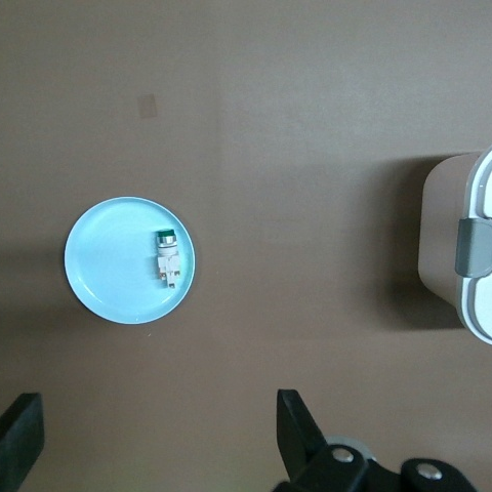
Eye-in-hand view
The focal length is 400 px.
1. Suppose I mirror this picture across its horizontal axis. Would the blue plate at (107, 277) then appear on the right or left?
Left.
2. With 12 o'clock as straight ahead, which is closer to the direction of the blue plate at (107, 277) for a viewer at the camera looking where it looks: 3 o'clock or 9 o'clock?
9 o'clock.
